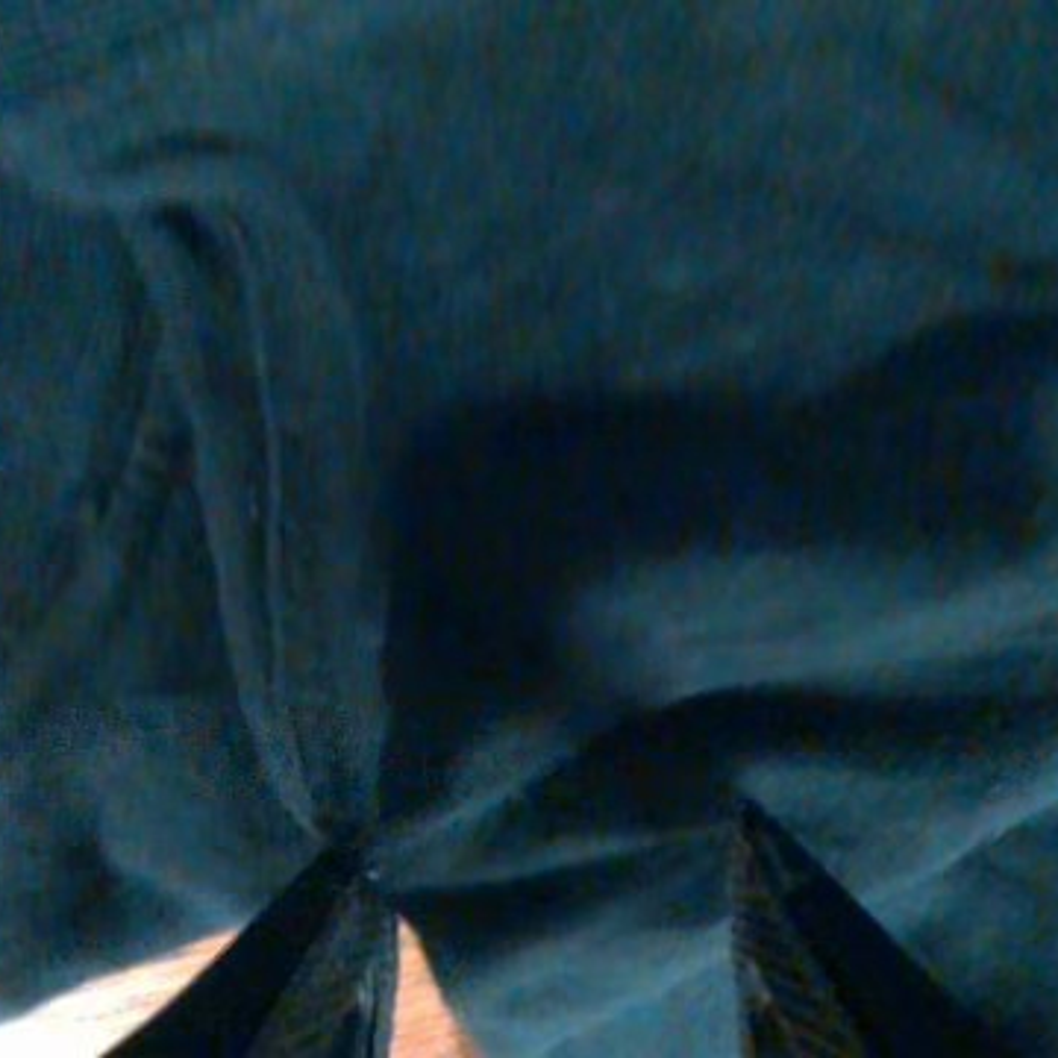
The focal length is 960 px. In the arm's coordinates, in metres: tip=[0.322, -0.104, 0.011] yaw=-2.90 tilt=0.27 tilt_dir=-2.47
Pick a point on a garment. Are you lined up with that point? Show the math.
Garment: pixel (603, 415)
Where the gripper would land: (538, 809)
Offset right in the picture ≈ 0.008 m
Offset up in the picture ≈ 0.042 m
Picture right, in the arm's axes = (cos(yaw), sin(yaw)) = (cos(-2.90), sin(-2.90)) = (-0.971, -0.239)
Picture up, in the arm's axes = (-sin(yaw), cos(yaw)) = (0.239, -0.971)
Move = offset right × picture right + offset up × picture up = 0.008 × (-0.971, -0.239) + 0.042 × (0.239, -0.971) = (0.002, -0.043) m
Target = tip + move = (0.322, -0.104) + (0.002, -0.043) = (0.324, -0.147) m
Length of the move = √(0.002² + (-0.043)²) = 0.043 m
Lined up (within 0.02 m)? 0.043 ≥ 0.02, so no
